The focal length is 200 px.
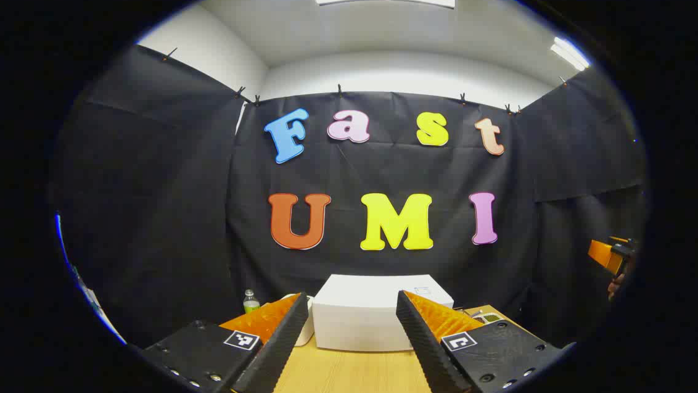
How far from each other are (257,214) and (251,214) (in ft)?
0.109

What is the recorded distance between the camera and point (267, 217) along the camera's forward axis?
0.906 meters

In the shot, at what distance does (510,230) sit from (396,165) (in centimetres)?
76.1

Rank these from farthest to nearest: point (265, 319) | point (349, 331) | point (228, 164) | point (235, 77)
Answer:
point (235, 77), point (228, 164), point (349, 331), point (265, 319)

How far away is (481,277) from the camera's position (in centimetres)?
77.1

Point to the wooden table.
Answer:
(347, 383)

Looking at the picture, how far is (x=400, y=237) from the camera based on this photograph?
859mm

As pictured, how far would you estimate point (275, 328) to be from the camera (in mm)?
81

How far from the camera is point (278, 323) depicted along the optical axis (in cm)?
8.8

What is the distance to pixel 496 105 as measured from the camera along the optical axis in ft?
3.205

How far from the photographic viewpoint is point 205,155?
772 millimetres

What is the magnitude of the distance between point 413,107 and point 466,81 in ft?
2.139

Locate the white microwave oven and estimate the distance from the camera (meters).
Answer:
(374, 314), 0.436 meters

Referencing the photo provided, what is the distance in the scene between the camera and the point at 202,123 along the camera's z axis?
745 millimetres

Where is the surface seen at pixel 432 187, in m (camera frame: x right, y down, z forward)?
(0.407, -0.055, 0.902)

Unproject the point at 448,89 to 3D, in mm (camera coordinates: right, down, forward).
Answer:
(659, -836, 1029)

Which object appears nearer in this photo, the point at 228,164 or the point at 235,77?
the point at 228,164

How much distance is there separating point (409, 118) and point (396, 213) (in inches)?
23.55

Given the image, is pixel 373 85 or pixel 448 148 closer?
pixel 448 148
